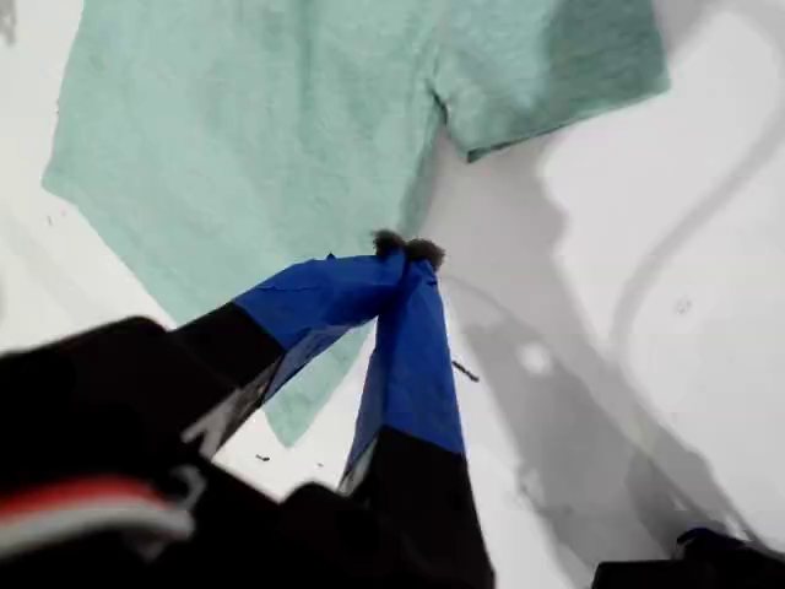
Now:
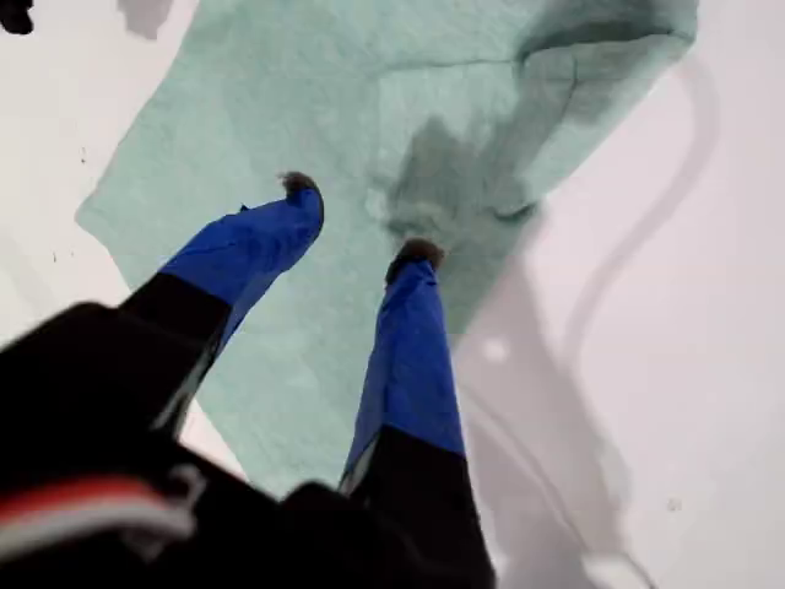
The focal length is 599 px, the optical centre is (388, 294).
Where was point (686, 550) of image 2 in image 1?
[724, 392]
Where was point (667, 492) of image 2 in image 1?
[689, 326]
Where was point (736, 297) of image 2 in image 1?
[721, 65]
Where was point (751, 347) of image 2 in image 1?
[751, 121]
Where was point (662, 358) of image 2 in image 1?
[652, 165]
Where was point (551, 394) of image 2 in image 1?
[537, 244]
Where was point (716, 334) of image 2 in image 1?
[708, 117]
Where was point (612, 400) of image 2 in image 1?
[605, 232]
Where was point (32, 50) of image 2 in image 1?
out of view
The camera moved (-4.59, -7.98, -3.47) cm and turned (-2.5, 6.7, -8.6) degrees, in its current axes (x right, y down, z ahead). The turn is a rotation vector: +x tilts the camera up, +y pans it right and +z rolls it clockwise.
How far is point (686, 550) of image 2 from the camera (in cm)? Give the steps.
Match in image 1: (724, 392)
Lens distortion: small
With the camera's turn undone = (724, 392) rotated by (2.5, -6.7, 8.6) degrees = (620, 402)
Parallax in y = 402 - 550 = -148 px
Pixels from centre = 402 - 294 = 108 px
Depth = (focal length * move down - pixels from centre * move ahead) / parallax = (599 * (-7.98) - 108 * (-3.47)) / (-148) = (-4780.02 - (-374.76)) / (-148) = -4405.26 / (-148) = 29.8 cm
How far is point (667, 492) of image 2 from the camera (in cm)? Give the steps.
Match in image 1: (689, 326)
Lens distortion: small
With the camera's turn undone = (689, 326) rotated by (2.5, -6.7, 8.6) degrees = (600, 336)
Parallax in y = 336 - 492 = -156 px
Pixels from centre = 336 - 294 = 42 px
Depth = (focal length * move down - pixels from centre * move ahead) / parallax = (599 * (-7.98) - 42 * (-3.47)) / (-156) = (-4780.02 - (-145.74)) / (-156) = -4634.28 / (-156) = 29.7 cm
